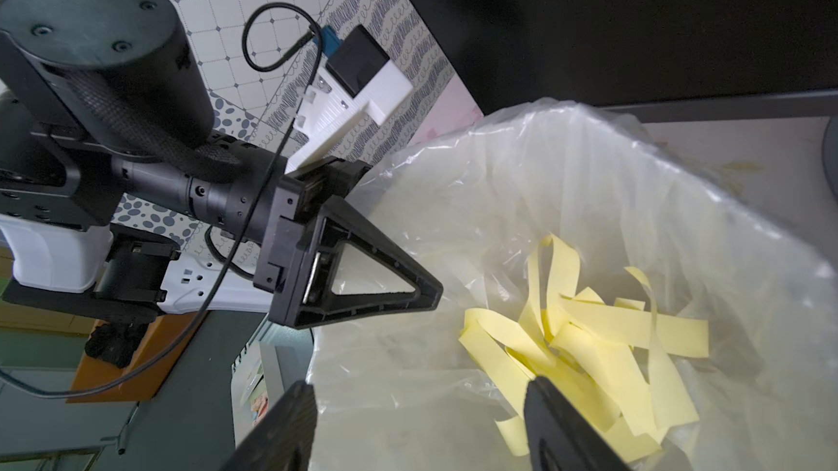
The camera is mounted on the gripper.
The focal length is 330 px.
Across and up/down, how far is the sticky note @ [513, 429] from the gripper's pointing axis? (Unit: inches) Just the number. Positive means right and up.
(2.3, -4.5)
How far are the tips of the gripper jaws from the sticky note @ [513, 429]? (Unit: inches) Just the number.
5.7
